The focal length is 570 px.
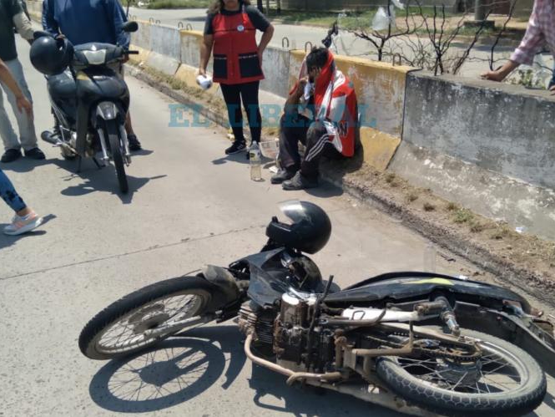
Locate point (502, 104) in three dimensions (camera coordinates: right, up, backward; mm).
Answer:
(1679, 781, -4169)

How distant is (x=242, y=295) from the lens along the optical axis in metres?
3.13

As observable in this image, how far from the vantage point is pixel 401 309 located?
8.36ft

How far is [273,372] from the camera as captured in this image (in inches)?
117

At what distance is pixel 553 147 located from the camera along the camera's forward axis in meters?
3.84

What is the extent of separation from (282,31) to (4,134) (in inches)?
616

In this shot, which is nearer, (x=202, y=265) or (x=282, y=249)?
(x=282, y=249)

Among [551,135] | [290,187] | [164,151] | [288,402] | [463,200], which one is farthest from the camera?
[164,151]

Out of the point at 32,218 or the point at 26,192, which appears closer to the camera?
the point at 32,218

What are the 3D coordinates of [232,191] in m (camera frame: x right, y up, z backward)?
(-0.44, 0.17, -5.66)

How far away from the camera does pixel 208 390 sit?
287 cm

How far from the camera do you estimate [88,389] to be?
289cm

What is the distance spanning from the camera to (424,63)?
274 inches

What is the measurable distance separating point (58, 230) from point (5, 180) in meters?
0.56

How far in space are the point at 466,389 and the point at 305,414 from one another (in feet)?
2.50

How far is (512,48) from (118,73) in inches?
447

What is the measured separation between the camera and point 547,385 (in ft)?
9.04

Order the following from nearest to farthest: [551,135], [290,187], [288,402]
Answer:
[288,402] → [551,135] → [290,187]

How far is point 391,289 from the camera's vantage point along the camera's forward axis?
2643mm

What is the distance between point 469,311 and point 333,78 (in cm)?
337

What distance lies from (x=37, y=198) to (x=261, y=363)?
3.69m

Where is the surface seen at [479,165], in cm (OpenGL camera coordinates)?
(163, 34, -450)

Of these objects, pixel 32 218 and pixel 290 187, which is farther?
pixel 290 187
